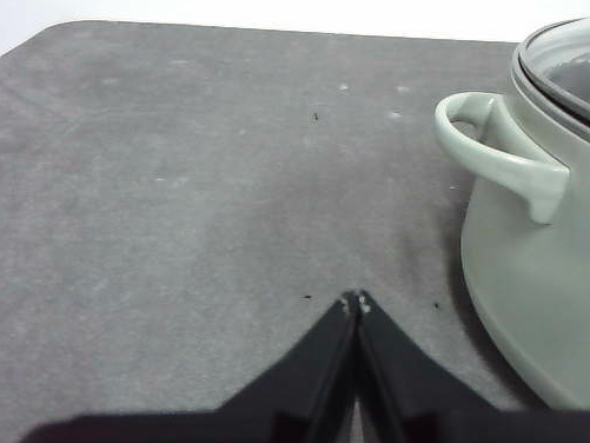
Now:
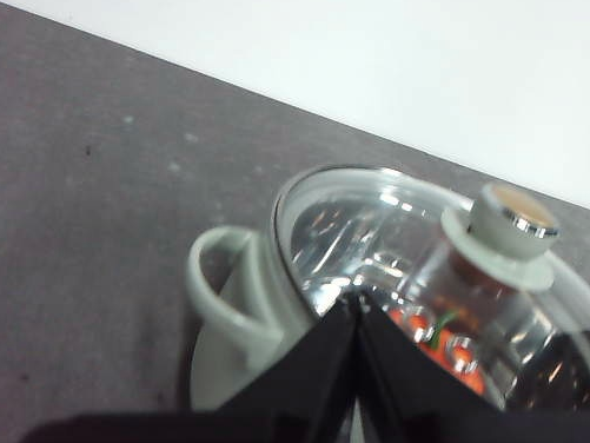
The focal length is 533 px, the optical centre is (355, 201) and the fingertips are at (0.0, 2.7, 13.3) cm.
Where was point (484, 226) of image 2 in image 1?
out of view
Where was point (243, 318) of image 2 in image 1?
[516, 158]
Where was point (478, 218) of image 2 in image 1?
out of view
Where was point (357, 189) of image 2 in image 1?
out of view
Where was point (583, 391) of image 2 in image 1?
out of view
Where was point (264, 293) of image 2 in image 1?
[532, 140]
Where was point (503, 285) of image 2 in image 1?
out of view
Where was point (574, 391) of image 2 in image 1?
out of view
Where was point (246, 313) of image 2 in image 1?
[518, 155]
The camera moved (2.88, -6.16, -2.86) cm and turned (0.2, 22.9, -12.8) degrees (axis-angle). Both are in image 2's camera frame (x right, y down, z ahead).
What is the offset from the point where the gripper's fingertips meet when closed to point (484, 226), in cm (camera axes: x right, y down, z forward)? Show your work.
Match in image 1: out of view, so can't triangulate
Depth ≈ 28.0 cm
Right of the camera = (x - centre x) * depth / focal length = (484 - 355) * 28.0 / 533 = 6.8 cm
Down from the camera = (y - centre y) * depth / focal length = (226 - 201) * 28.0 / 533 = 1.3 cm
From the fingertips = (right, down, depth) - fingertips = (6.8, 1.3, 28.0) - (0.0, 2.7, 13.3) = (6.8, -1.4, 14.7) cm
Would the fingertips close on that exact spot? no
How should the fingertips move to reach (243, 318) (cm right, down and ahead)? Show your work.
Match in image 1: (516, 158)
Lens distortion: small
Without the rotation = (516, 158) rotated by (-0.2, -22.9, 12.8) degrees = (305, 173)
Disparity in y = 173 - 318 = -145 px
Pixels from centre = 173 - 201 = -28 px
Depth = (focal length * move down - pixels from centre * move ahead) / disparity = (533 * (-6.16) - (-28) * (-2.86)) / (-145) = (-3283.28 - 80.08) / (-145) = -3363.36 / (-145) = 23.2 cm
Right of the camera = (x - centre x) * depth / focal length = (243 - 355) * 23.2 / 533 = -4.9 cm
Down from the camera = (y - centre y) * depth / focal length = (318 - 201) * 23.2 / 533 = 5.1 cm
From the fingertips = (right, down, depth) - fingertips = (-4.9, 5.1, 23.2) - (0.0, 2.7, 13.3) = (-4.9, 2.4, 9.9) cm
Would the fingertips close on that exact spot? no
